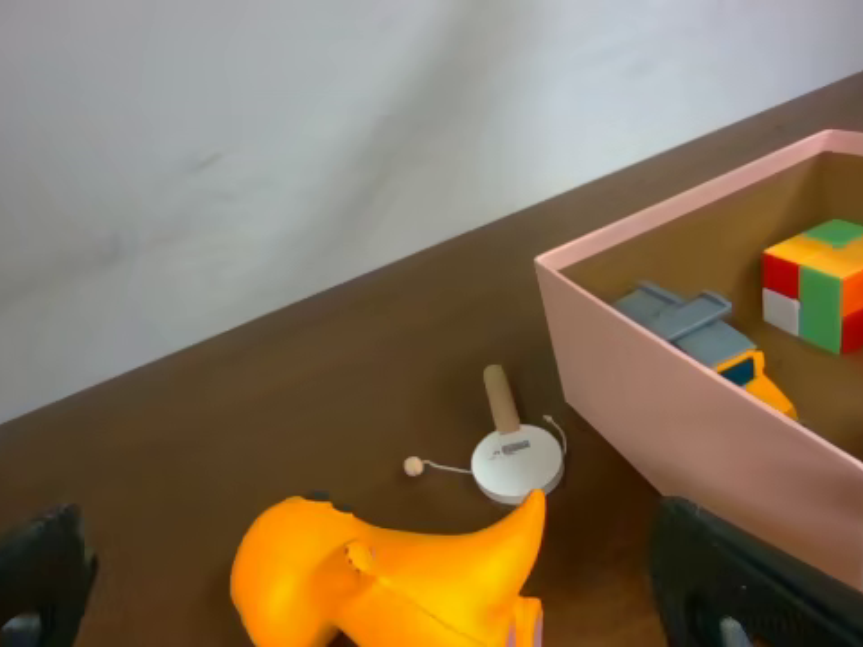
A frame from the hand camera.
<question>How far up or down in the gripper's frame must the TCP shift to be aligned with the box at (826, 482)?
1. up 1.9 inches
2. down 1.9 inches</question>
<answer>2</answer>
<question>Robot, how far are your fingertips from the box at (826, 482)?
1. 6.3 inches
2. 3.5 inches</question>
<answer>1</answer>
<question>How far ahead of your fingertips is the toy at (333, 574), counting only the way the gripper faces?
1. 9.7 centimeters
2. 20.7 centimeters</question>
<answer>1</answer>
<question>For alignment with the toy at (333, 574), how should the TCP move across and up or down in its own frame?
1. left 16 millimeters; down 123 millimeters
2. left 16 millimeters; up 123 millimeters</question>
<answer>1</answer>
